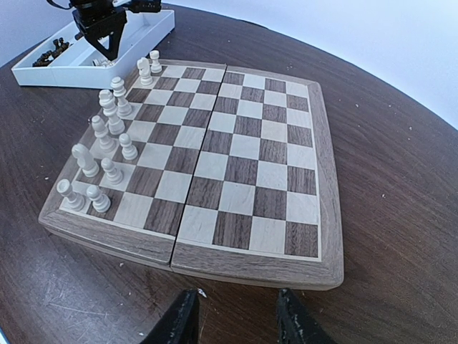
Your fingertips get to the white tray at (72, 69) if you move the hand 25.6 cm to the left, 11.0 cm up and 28.0 cm forward.
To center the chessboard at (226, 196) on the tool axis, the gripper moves 0.7 cm to the left and 2.0 cm down.
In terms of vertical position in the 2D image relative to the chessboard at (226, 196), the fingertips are further down.
